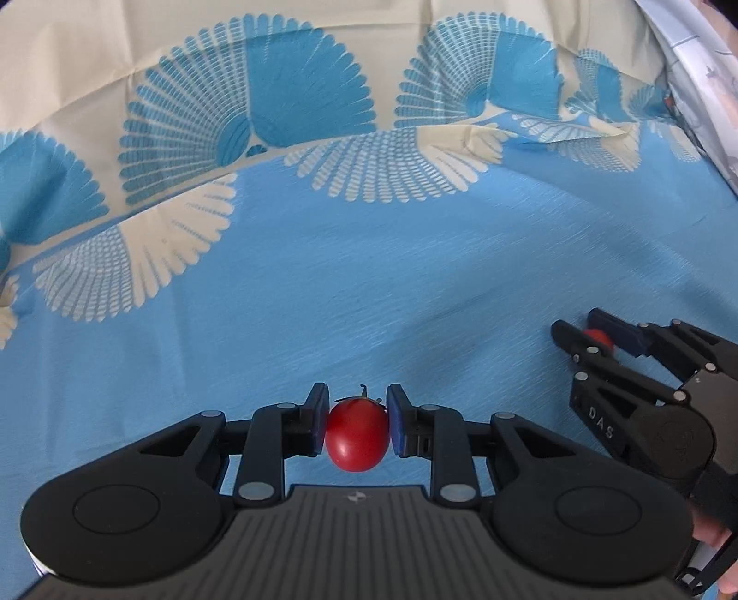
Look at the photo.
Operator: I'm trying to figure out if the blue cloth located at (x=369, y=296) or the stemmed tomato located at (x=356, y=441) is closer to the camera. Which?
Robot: stemmed tomato
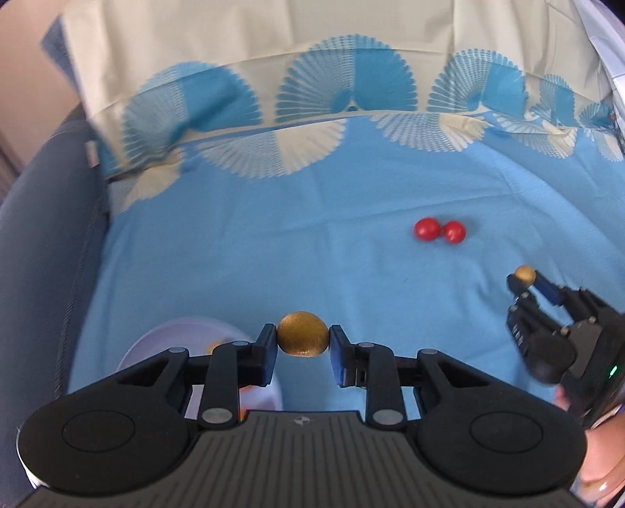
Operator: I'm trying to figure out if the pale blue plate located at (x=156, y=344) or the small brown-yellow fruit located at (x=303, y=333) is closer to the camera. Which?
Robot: small brown-yellow fruit
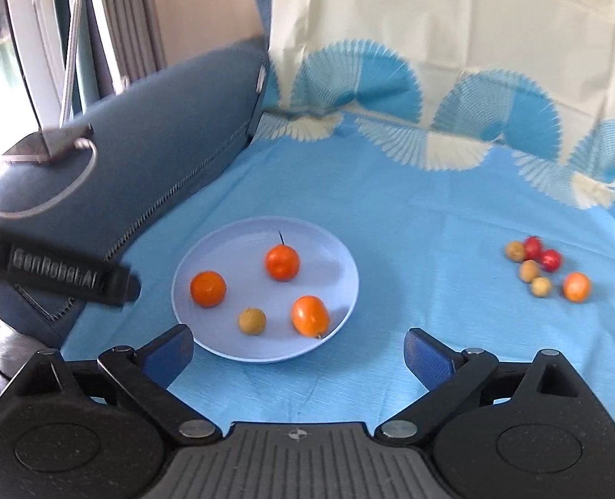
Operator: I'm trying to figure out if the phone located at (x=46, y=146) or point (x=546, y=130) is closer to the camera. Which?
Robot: phone located at (x=46, y=146)
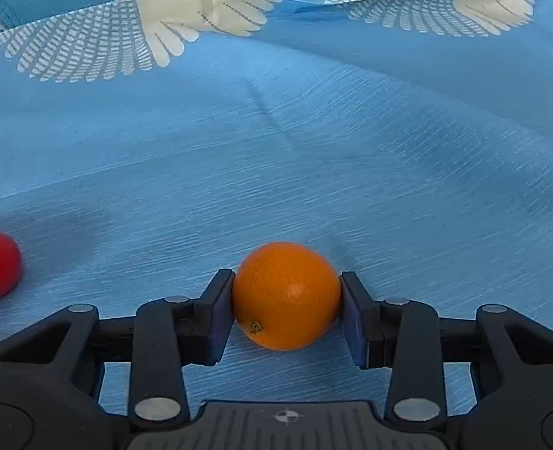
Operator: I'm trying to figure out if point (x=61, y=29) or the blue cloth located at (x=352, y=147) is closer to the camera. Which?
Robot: blue cloth located at (x=352, y=147)
